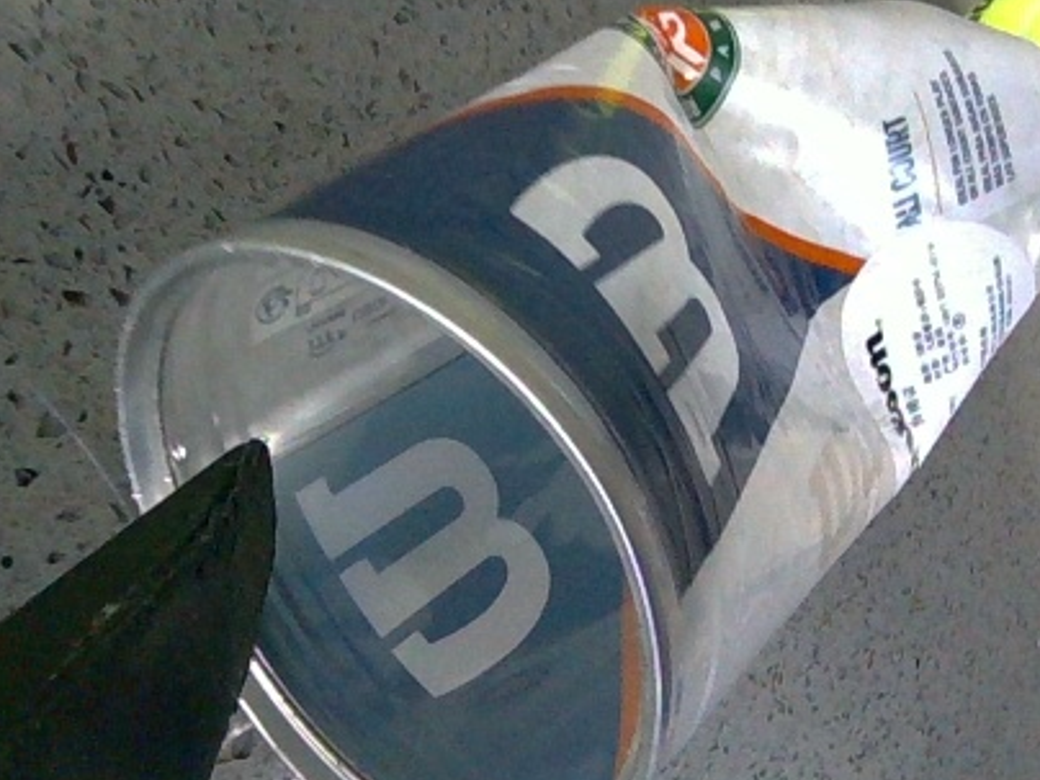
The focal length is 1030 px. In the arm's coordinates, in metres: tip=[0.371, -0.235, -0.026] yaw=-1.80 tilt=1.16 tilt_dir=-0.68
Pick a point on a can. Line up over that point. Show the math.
Can: at (577, 379)
Where the gripper would land: (660, 492)
Error right in the image ≈ -0.012 m
Error up in the image ≈ 0.008 m
Image right, in the arm's axes = (cos(yaw), sin(yaw)) = (cos(-1.80), sin(-1.80)) = (-0.227, -0.974)
Image up, in the arm's axes = (-sin(yaw), cos(yaw)) = (0.974, -0.227)
Move = error right × image right + error up × image up = -0.012 × (-0.227, -0.974) + 0.008 × (0.974, -0.227) = (0.011, 0.010) m
Goal = tip + move = (0.371, -0.235) + (0.011, 0.010) = (0.382, -0.225) m
Distance to move = √(0.011² + 0.010²) = 0.015 m
Already lined up (within 0.02 m)? 0.015 < 0.02, so yes
